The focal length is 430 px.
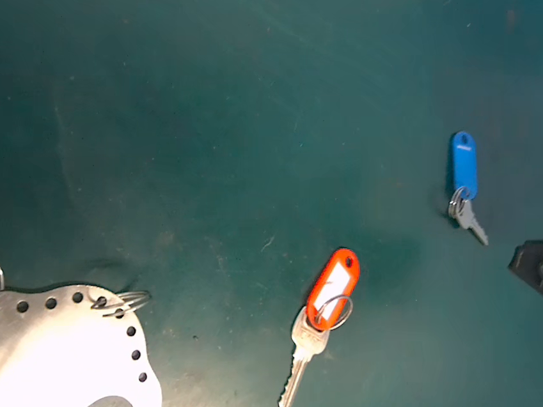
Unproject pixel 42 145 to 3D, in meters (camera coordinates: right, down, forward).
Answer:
(-0.089, -0.021, 0.160)

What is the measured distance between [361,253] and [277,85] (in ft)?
0.351

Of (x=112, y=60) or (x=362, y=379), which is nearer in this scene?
(x=112, y=60)

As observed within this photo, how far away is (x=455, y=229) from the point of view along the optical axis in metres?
0.325

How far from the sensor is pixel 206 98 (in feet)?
0.668

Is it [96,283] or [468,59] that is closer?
[96,283]

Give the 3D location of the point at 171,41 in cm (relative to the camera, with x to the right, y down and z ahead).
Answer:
(-4.7, -6.9, 19.3)

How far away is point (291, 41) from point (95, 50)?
109mm

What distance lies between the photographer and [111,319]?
0.174 m

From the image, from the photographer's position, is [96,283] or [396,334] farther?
[396,334]

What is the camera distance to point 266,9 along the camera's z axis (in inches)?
8.94

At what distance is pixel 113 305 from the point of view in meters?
0.173

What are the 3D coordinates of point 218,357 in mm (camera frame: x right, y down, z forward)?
(-26, 68, 204)

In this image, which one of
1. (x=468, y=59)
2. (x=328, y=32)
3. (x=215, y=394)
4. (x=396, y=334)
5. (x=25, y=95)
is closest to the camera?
(x=25, y=95)

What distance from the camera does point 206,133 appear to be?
20.3 cm

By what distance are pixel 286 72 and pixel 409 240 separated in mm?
135

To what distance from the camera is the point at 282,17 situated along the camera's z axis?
9.20 inches

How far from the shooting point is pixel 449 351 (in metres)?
0.315

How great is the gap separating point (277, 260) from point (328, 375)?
0.071 metres

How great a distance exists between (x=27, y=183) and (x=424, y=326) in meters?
0.255

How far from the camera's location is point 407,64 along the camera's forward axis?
0.979ft

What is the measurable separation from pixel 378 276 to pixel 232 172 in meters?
0.120

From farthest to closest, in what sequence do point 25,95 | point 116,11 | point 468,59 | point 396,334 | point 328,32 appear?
point 468,59 → point 396,334 → point 328,32 → point 116,11 → point 25,95
